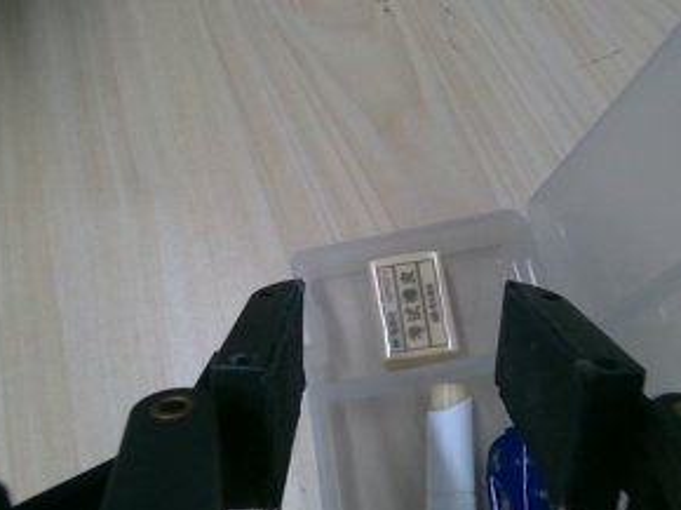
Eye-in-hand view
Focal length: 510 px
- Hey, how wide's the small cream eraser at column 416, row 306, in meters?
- 0.019 m wide.
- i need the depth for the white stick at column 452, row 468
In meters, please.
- It's about 0.135 m away.
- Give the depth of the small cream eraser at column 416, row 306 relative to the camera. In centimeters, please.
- I'd estimate 15.1 cm.
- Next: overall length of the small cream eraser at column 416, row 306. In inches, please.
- It comes to about 1.3 in.
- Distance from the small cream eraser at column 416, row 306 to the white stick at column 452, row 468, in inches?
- Around 1.8 in, point to point.
